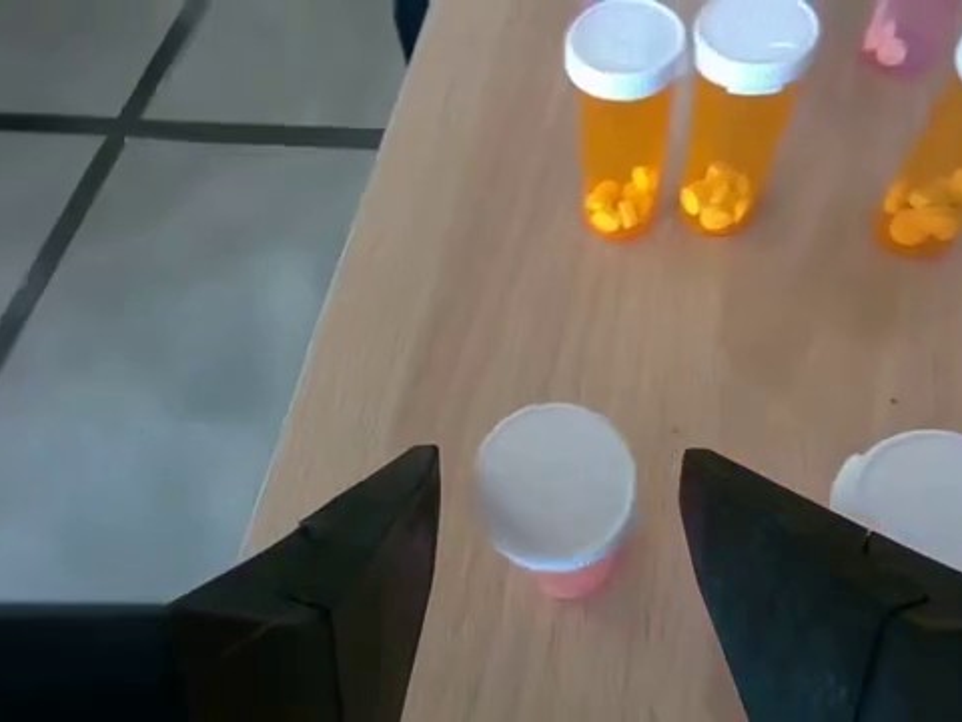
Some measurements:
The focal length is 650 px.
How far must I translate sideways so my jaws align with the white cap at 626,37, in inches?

right by 0.6 inches

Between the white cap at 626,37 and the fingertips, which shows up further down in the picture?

the fingertips

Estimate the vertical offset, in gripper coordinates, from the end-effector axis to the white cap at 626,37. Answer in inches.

up by 3.0 inches

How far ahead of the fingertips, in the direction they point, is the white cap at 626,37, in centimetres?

6.2 centimetres

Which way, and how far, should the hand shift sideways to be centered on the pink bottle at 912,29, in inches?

right by 4.6 inches

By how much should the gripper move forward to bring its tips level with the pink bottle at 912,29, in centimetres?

13.2 centimetres

